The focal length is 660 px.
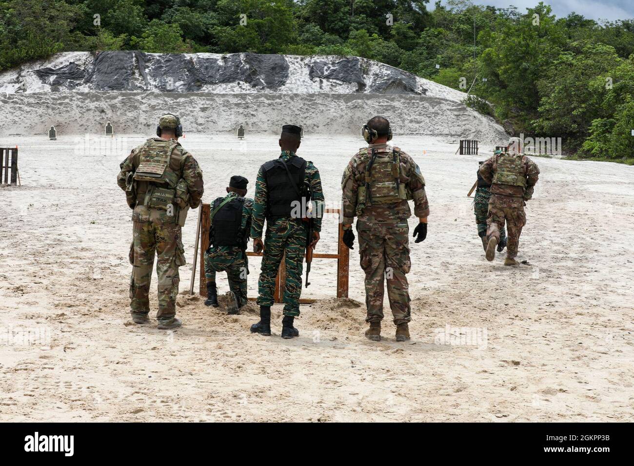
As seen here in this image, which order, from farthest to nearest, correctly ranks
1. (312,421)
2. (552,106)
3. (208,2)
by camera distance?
(208,2) → (552,106) → (312,421)

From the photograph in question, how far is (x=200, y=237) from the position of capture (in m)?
7.50

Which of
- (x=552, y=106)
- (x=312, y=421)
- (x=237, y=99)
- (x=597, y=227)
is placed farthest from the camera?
(x=237, y=99)

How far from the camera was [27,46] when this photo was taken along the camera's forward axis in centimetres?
4797

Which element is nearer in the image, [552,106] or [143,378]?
[143,378]

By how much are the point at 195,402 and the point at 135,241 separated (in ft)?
7.70

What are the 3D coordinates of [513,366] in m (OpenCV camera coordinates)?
(1.64, 1.12, 5.52)

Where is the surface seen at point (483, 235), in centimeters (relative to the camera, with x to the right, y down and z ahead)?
(263, 3, 1048)

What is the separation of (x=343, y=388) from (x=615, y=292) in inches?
193

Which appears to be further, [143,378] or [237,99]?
[237,99]

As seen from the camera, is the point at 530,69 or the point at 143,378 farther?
the point at 530,69

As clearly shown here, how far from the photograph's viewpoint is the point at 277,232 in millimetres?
6098

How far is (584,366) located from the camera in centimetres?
552

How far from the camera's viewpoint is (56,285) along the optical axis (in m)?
7.82

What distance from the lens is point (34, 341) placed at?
18.6 ft

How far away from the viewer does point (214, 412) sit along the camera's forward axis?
14.1 feet

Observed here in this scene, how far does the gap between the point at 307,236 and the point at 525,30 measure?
4266 centimetres

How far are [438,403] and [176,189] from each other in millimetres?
3159

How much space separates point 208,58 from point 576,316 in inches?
1804

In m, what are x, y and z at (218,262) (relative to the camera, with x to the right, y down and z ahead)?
(-1.04, 0.31, 6.99)

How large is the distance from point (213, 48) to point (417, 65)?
64.2 feet

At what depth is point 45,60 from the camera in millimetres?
47344

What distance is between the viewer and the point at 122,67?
156ft
